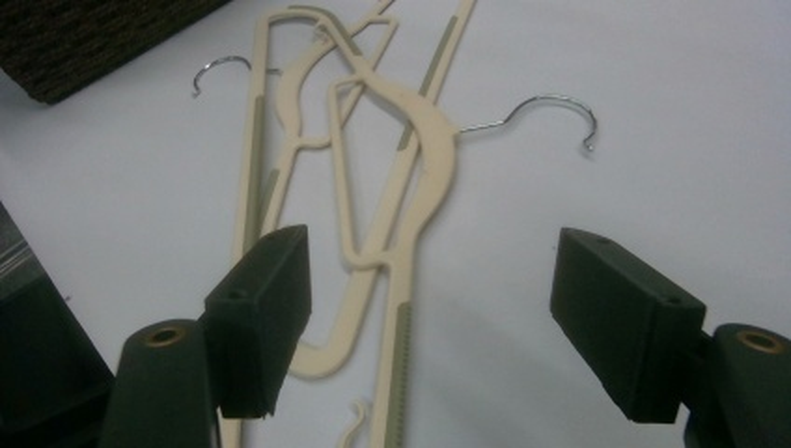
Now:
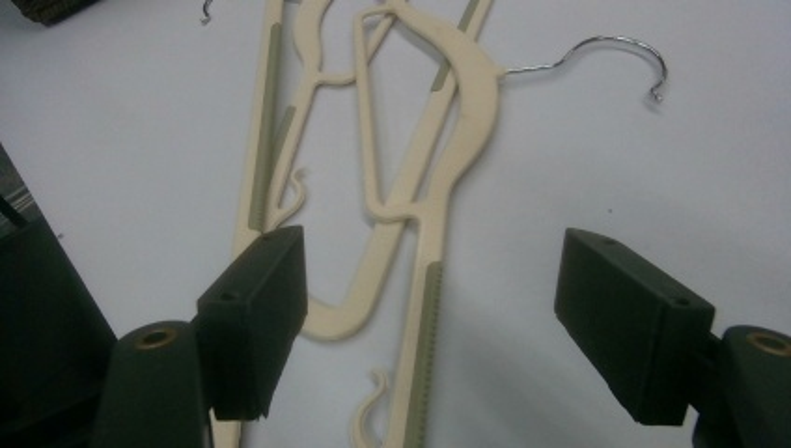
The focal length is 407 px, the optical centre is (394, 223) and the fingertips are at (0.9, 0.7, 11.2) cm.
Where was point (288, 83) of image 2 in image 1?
[271, 149]
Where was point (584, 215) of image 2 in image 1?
[535, 252]
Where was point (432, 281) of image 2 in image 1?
[403, 319]
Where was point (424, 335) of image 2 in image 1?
[397, 367]
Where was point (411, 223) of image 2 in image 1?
[383, 269]
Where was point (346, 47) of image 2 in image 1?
[322, 113]
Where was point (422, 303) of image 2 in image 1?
[394, 339]
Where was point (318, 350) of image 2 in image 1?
[305, 387]
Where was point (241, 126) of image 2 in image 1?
[231, 189]
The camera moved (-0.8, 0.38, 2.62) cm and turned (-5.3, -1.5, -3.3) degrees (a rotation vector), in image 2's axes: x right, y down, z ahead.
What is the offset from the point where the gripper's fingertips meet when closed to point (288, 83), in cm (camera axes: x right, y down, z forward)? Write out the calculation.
Match in image 1: (271, 149)
Lens distortion: small
With the camera's turn undone = (271, 149) rotated by (5.3, 1.5, 3.3) degrees = (286, 103)
Parallax in y = 103 - 83 = 20 px
Pixels from centre = 103 - 223 = -120 px
Depth = (focal length * move down - pixels from centre * move ahead) / parallax = (407 * 0.38 - (-120) * 2.62) / 20 = (154.66 - (-314.4)) / 20 = 469.06 / 20 = 23.5 cm
Right of the camera = (x - centre x) * depth / focal length = (288 - 394) * 23.5 / 407 = -6.1 cm
Down from the camera = (y - centre y) * depth / focal length = (83 - 223) * 23.5 / 407 = -8.1 cm
Offset = (right, down, depth) - fingertips = (-6.1, -8.1, 23.5) - (0.9, 0.7, 11.2) = (-7.0, -8.8, 12.3) cm
Would the fingertips close on that exact spot? no
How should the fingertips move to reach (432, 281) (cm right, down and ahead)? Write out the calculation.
Match in image 1: (403, 319)
Lens distortion: small
With the camera's turn undone = (403, 319) rotated by (5.3, 1.5, 3.3) degrees = (409, 281)
Parallax in x = 409 - 432 = -23 px
Pixels from centre = 409 - 394 = 15 px
Depth = (focal length * move right - pixels from centre * move ahead) / parallax = (407 * (-0.8) - 15 * 2.62) / (-23) = (-325.6 - 39.3) / (-23) = -364.9 / (-23) = 15.9 cm
Right of the camera = (x - centre x) * depth / focal length = (432 - 394) * 15.9 / 407 = 1.5 cm
Down from the camera = (y - centre y) * depth / focal length = (281 - 223) * 15.9 / 407 = 2.3 cm
Offset = (right, down, depth) - fingertips = (1.5, 2.3, 15.9) - (0.9, 0.7, 11.2) = (0.6, 1.6, 4.7) cm
Would the fingertips close on that exact spot? no
